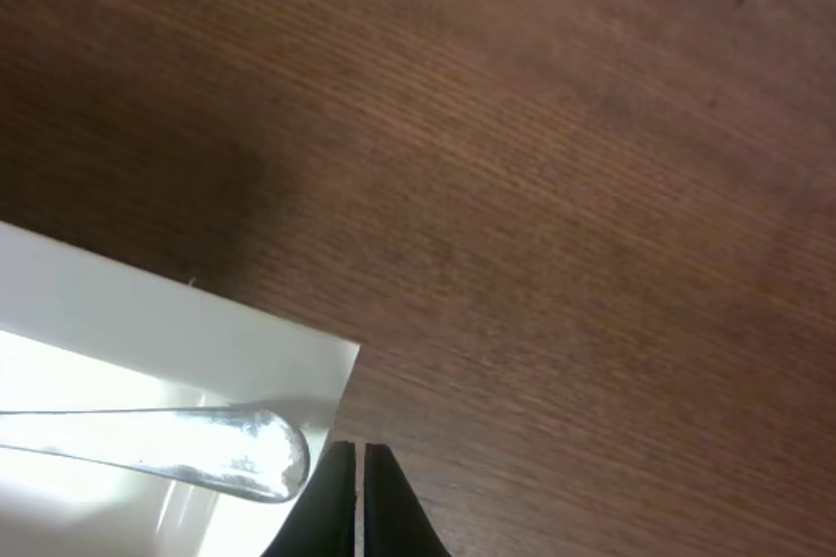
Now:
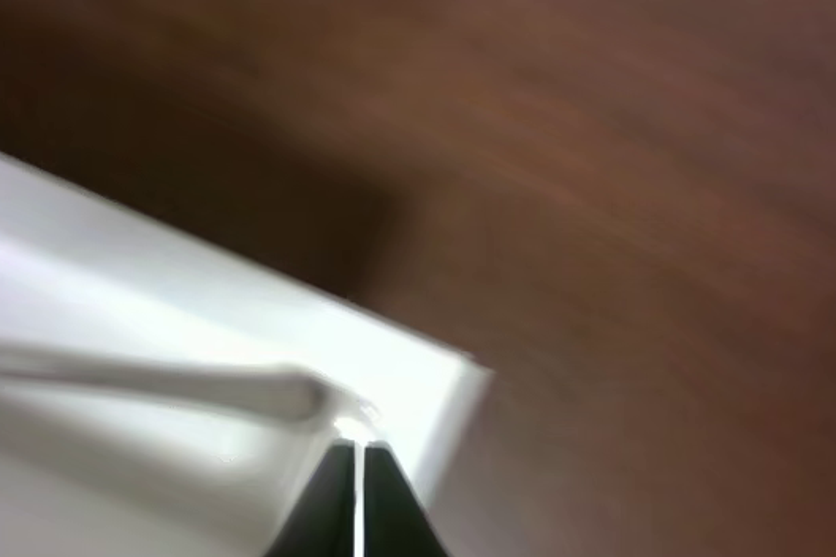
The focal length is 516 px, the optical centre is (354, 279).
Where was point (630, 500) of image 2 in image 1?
[563, 491]
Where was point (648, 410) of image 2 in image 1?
[573, 388]
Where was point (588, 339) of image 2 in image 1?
[502, 314]
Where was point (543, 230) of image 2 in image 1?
[442, 193]
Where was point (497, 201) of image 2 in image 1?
[387, 163]
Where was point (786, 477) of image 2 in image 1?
[718, 445]
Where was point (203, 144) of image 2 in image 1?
[21, 109]
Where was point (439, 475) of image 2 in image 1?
hidden
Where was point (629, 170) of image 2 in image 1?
[530, 121]
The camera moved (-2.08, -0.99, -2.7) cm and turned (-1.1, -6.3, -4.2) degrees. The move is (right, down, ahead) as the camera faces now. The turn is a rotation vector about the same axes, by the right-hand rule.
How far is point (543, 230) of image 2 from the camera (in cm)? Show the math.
Same point in image 1: (442, 193)
Lens distortion: small
With the camera's turn undone = (442, 193) rotated by (1.1, 6.3, 4.2) degrees = (509, 189)
Parallax in y = 189 - 230 = -41 px
Pixels from centre = 189 - 279 = -90 px
Depth = (focal length × move down - pixels from centre × move ahead) / parallax = (516 × (-0.99) - (-90) × (-2.7)) / (-41) = (-510.84 - 243) / (-41) = -753.84 / (-41) = 18.4 cm
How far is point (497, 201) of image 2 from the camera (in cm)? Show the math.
Same point in image 1: (387, 163)
Lens distortion: small
With the camera's turn undone = (387, 163) rotated by (1.1, 6.3, 4.2) degrees = (454, 156)
Parallax in y = 156 - 201 = -45 px
Pixels from centre = 156 - 279 = -123 px
Depth = (focal length × move down - pixels from centre × move ahead) / parallax = (516 × (-0.99) - (-123) × (-2.7)) / (-45) = (-510.84 - 332.1) / (-45) = -842.94 / (-45) = 18.7 cm
